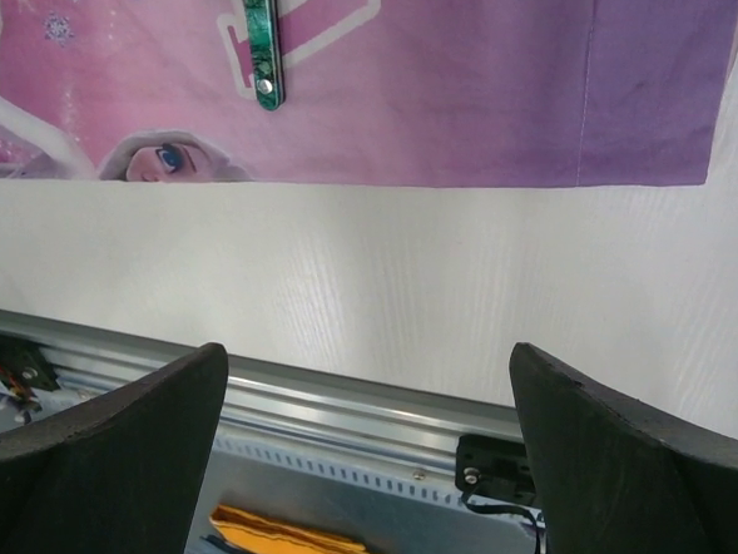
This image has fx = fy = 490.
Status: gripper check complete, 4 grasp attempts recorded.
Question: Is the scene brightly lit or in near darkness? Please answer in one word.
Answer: Bright

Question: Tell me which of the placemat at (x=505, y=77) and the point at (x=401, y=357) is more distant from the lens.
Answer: The point at (x=401, y=357).

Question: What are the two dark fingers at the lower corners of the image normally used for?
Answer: Gripping and holding objects.

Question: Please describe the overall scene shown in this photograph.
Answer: A pale tabletop is seen from above, with a pink and purple printed cloth lying on it and a slim green item resting on the cloth. Two dark gripper fingers extend into the view from the lower corners. A metal rail runs along the edge of the table, and something orange is visible below it.

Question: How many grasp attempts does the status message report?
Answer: The status message reports 4 grasp attempts.

